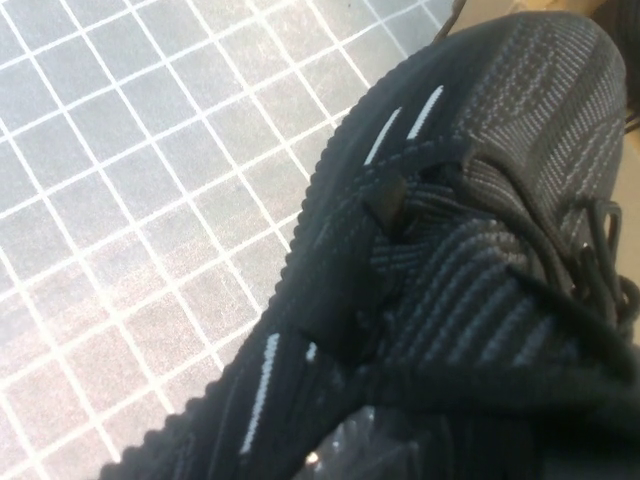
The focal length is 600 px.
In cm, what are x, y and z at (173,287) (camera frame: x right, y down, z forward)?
(-9.0, 2.6, 39.0)

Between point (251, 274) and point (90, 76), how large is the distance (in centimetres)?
18.1

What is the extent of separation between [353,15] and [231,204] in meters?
0.180

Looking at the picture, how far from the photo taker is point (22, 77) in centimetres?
41.9

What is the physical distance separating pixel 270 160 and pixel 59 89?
0.501 feet

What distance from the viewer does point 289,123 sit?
0.433 meters

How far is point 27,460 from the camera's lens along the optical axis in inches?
13.89

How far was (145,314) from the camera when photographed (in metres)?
0.384

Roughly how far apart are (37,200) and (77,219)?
29 mm

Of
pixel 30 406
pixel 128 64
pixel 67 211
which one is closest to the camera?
pixel 30 406

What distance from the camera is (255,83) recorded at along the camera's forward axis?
1.439ft

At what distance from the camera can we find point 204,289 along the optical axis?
39.2 cm

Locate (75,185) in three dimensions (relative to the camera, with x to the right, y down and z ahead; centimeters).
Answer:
(-15.7, -4.1, 40.2)

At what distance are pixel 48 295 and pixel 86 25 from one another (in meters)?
0.197

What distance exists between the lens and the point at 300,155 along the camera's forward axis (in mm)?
427

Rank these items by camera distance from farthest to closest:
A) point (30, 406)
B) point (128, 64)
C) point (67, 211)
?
point (128, 64) > point (67, 211) > point (30, 406)

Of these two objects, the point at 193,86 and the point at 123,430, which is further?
the point at 193,86

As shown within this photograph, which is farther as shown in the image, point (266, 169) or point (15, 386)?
point (266, 169)

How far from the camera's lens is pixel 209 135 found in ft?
1.388

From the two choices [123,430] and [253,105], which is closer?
[123,430]

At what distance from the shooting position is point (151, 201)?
0.405 metres

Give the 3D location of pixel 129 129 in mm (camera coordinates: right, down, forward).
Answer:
(-126, -81, 417)

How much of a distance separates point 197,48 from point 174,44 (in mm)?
17
